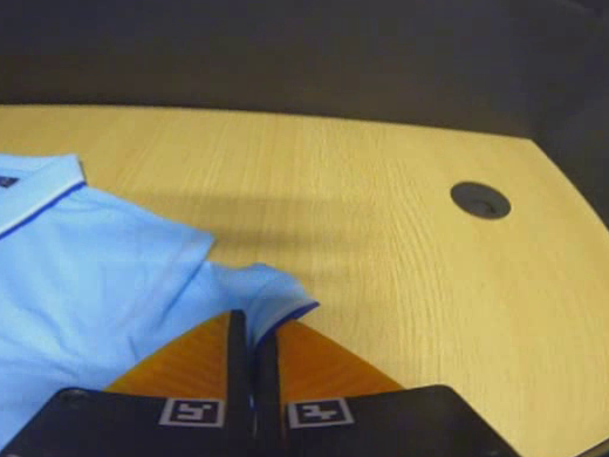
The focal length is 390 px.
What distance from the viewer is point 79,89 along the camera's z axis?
1.072 ft

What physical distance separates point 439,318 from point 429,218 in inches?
3.95

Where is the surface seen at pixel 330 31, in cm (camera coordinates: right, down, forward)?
(2.9, -19.3, 28.4)

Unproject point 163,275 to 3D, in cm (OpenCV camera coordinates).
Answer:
(-8.3, 3.4, 21.1)

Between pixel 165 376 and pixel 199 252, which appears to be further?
pixel 199 252

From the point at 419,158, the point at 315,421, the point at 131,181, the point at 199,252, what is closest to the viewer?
the point at 315,421

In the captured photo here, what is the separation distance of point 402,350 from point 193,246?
0.150 meters

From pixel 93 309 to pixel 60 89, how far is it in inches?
12.02

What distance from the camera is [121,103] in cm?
35.4

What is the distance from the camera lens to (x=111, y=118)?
340 mm

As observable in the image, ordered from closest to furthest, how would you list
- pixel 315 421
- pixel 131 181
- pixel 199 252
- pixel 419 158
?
pixel 315 421
pixel 199 252
pixel 131 181
pixel 419 158

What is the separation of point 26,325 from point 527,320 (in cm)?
32.7

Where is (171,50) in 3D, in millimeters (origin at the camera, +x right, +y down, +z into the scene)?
(-122, -186, 294)

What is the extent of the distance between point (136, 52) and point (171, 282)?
25.4cm

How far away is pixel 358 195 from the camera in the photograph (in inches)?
11.99

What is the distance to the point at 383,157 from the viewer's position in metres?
0.349

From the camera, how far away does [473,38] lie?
0.287 metres

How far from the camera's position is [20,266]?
0.195m

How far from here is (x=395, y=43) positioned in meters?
0.297

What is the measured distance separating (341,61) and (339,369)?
308 millimetres

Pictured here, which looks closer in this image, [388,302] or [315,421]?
[315,421]

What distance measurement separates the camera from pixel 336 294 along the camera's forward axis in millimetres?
235

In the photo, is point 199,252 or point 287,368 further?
point 199,252
